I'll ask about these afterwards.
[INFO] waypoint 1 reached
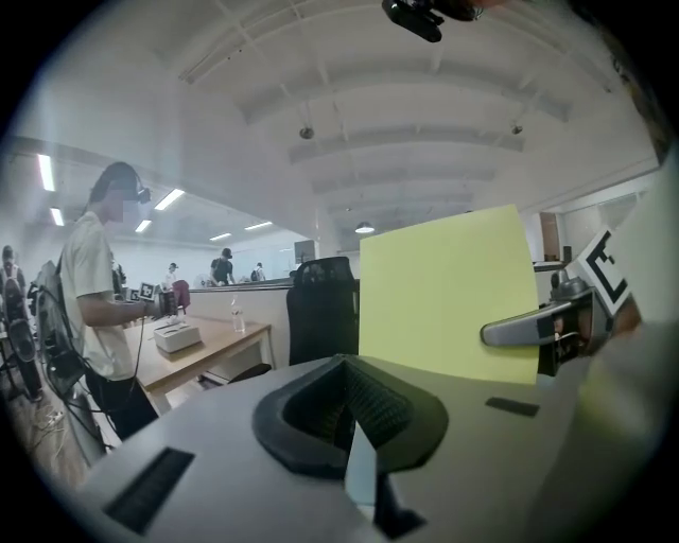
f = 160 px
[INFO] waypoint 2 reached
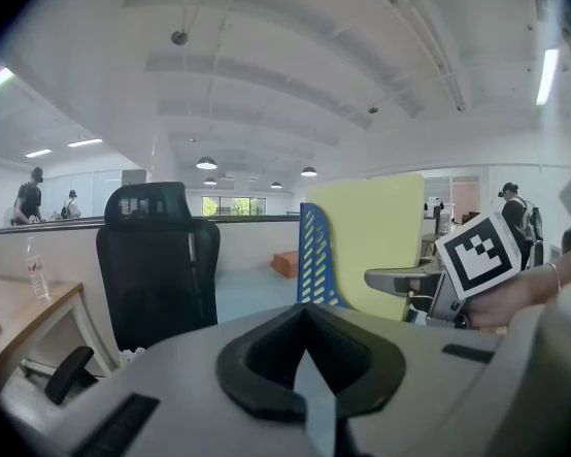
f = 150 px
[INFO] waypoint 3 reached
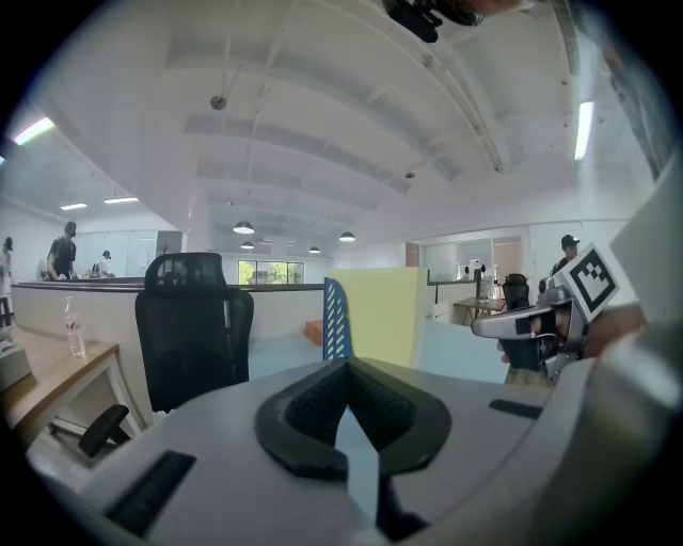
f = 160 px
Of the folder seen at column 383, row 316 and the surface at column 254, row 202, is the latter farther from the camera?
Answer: yes
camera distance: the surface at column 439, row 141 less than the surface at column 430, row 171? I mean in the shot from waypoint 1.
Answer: yes
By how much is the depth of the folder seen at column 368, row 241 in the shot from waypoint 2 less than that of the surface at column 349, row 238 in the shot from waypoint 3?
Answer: 4.58 m
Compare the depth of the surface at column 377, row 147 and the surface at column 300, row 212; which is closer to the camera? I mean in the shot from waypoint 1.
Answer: the surface at column 377, row 147
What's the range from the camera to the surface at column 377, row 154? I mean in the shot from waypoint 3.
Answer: 2.87 m
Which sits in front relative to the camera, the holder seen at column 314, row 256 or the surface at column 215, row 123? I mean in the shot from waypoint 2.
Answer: the holder seen at column 314, row 256
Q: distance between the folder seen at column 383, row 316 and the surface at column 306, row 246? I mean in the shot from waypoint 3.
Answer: 5.69 m
